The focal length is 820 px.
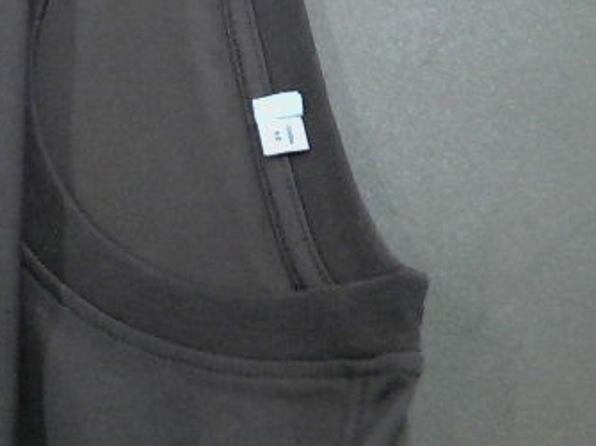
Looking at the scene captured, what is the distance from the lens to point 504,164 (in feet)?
0.713

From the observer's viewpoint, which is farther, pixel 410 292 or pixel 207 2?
pixel 207 2

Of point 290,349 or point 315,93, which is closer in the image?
point 290,349

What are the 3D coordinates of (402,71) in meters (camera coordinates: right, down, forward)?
(0.029, -0.042, 0.230)

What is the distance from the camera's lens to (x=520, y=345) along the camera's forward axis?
19.7 centimetres

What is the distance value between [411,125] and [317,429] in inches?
3.34

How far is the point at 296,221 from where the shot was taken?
211 mm

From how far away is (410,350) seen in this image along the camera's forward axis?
19.7 centimetres

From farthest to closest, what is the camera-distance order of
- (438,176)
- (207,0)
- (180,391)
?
(207,0)
(438,176)
(180,391)

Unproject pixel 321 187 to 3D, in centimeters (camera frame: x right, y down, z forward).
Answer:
(0.6, -0.9, 21.4)

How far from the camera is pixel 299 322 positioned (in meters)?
0.199

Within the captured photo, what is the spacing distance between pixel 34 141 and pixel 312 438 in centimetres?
11.0

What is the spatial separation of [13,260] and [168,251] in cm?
4.0

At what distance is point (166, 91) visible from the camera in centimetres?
22.8

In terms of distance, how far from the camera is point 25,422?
0.624ft

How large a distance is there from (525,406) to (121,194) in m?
0.112

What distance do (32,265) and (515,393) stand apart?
121mm

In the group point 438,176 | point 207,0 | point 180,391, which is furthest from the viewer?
point 207,0

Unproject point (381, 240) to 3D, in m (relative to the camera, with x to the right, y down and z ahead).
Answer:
(0.021, 0.004, 0.208)

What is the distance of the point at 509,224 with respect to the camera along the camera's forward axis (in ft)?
0.690

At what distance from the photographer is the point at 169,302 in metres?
0.202

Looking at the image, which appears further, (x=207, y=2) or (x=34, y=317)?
(x=207, y=2)

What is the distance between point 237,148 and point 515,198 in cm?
7.2
